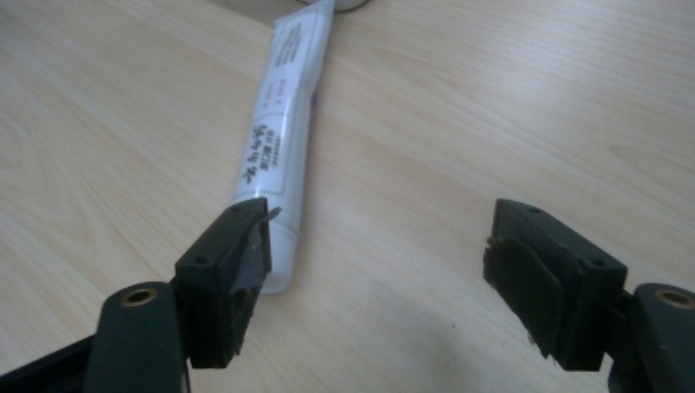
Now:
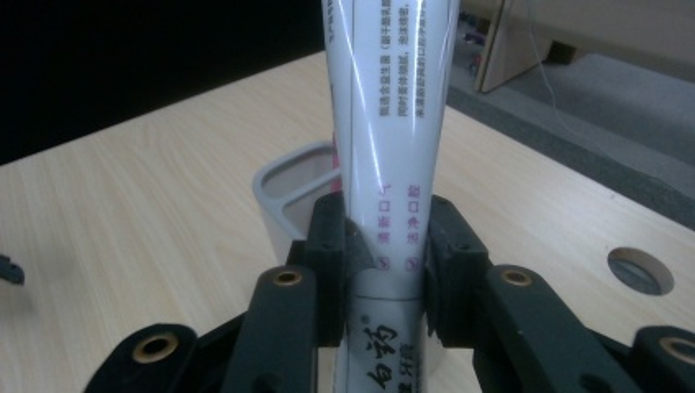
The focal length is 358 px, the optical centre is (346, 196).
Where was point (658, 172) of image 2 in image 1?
out of view
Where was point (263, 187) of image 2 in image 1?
out of view
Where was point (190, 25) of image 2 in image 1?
out of view
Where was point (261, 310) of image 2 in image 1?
on the gripper
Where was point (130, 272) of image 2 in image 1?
[62, 0]
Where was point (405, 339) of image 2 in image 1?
moved
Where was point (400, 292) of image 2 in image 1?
moved
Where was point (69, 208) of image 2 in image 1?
out of view
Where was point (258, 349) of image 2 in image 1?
on the gripper
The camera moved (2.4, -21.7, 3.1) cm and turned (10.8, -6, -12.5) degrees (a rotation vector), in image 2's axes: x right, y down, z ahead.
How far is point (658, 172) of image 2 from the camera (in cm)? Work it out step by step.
Same point in image 1: out of view, so can't triangulate
Depth: about 130.4 cm
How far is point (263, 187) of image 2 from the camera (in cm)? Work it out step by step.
Same point in image 1: out of view, so can't triangulate
Depth: about 23.5 cm
